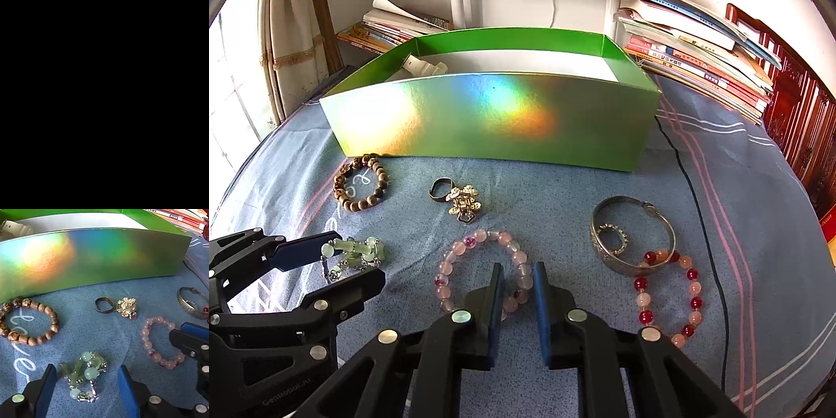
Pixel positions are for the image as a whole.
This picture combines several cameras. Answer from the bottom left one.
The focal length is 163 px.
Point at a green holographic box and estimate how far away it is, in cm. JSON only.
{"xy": [74, 260], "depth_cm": 15.3}
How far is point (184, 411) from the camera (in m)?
0.066
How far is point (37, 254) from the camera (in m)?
0.134
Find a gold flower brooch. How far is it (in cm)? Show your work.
Location: (126, 307)
Edges: (116, 308), (136, 308)
Span in the image = 136 - 116 = 20 px
Physical span ≈ 2.1 cm
Distance from the camera = focal length · physical span / span in the image = 163 · 2.1 / 20 = 17.1 cm
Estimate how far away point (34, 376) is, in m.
0.124
